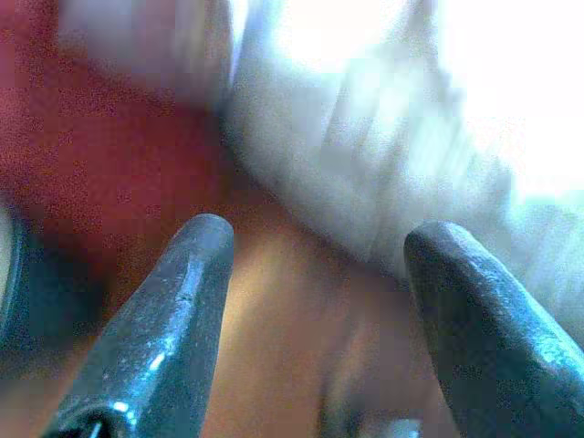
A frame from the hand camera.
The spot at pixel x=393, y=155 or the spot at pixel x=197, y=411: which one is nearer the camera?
the spot at pixel x=197, y=411
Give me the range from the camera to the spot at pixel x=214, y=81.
around 15.9 inches
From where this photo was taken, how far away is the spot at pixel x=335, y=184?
around 17.5 inches
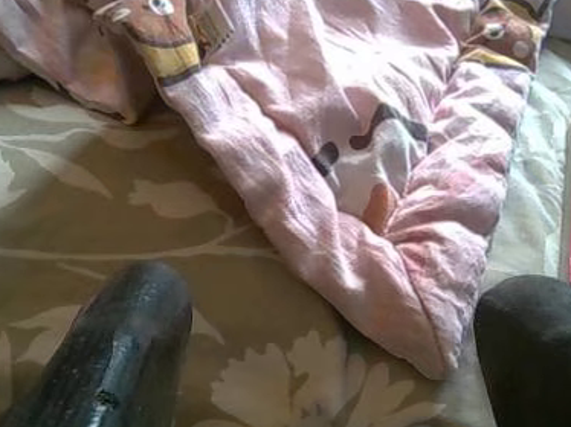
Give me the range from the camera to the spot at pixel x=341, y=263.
around 10.5 inches
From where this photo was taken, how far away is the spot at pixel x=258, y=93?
around 12.1 inches
